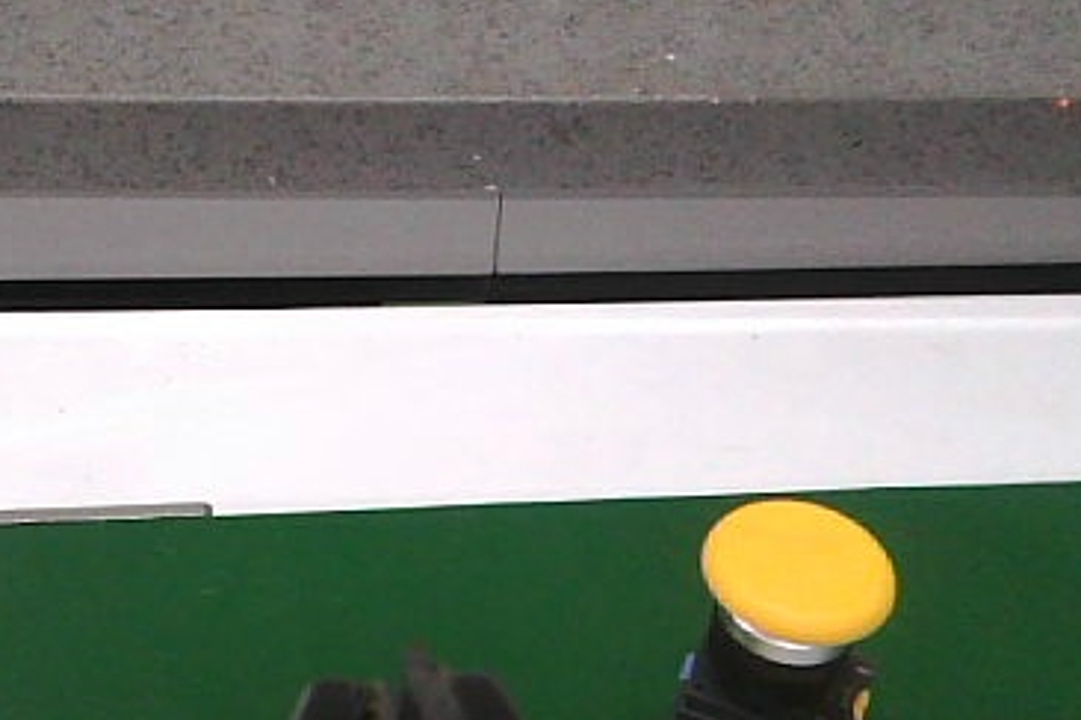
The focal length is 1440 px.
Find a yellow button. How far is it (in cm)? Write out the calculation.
Location: (793, 568)
Endpoints: (704, 572), (893, 572)
Apparent span = 893 - 704 = 189 px
True span: about 3.9 cm
Depth = focal length * true span / apparent span = 1440 * 3.9 / 189 = 29.7 cm
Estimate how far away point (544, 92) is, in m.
0.54
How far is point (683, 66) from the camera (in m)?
0.55
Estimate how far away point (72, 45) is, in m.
0.55
